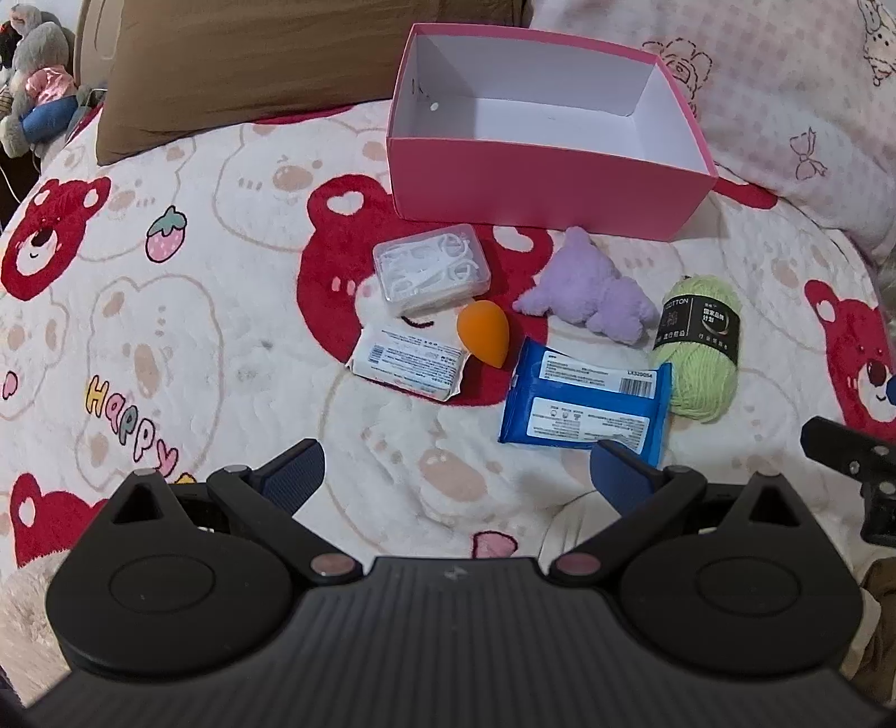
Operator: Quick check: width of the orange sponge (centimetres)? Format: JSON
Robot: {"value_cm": 4.0}
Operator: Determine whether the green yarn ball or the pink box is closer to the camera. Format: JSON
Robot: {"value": "green yarn ball"}
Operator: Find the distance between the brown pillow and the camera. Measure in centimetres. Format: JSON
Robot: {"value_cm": 34.2}
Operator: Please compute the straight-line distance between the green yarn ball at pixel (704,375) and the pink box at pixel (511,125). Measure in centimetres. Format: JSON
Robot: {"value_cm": 34.8}
